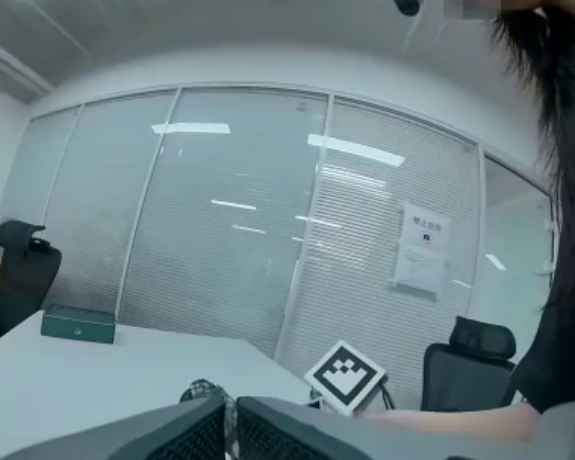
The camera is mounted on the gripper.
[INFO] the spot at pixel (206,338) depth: 35.8 inches
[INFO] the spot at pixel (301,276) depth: 48.6 inches
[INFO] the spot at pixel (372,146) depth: 56.8 inches
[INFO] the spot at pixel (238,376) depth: 24.2 inches
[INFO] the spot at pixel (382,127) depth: 58.3 inches
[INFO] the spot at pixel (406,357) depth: 44.8 inches
